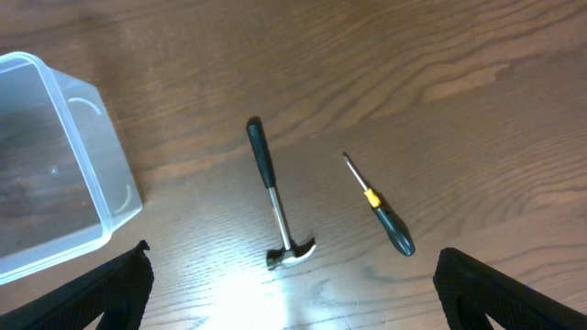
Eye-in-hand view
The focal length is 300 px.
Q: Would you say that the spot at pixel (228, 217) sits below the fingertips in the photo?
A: No.
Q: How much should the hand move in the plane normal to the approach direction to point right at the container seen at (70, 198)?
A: 27.3 cm left; 11.8 cm down.
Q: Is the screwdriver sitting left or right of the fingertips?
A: Right.
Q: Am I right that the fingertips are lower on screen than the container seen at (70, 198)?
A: Yes.
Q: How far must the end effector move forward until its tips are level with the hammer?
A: ~21.8 cm.
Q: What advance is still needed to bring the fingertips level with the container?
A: ~23.9 cm.
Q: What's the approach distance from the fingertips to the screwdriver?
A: ~23.2 cm.
